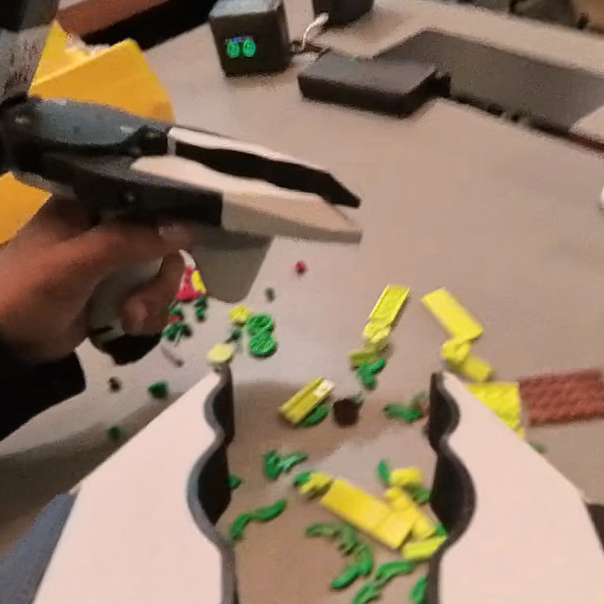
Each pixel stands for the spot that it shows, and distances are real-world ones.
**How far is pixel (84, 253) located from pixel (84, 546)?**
21.8 cm.

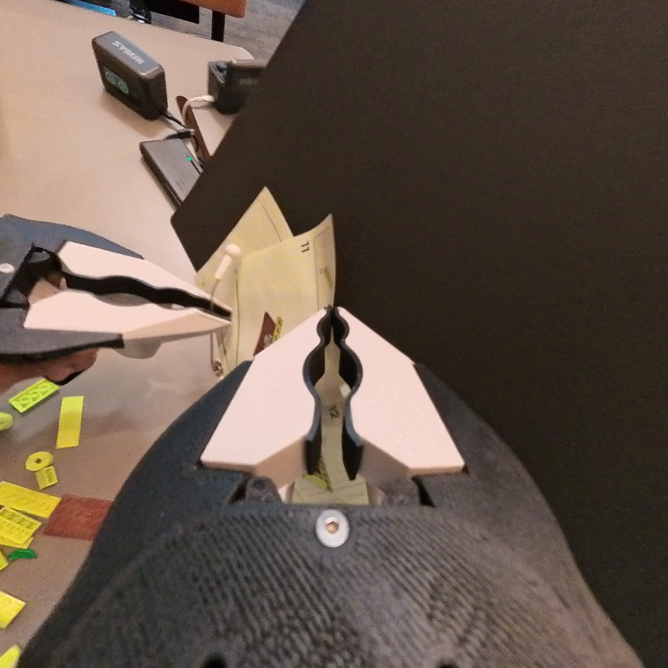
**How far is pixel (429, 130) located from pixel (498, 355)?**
10.0 cm.

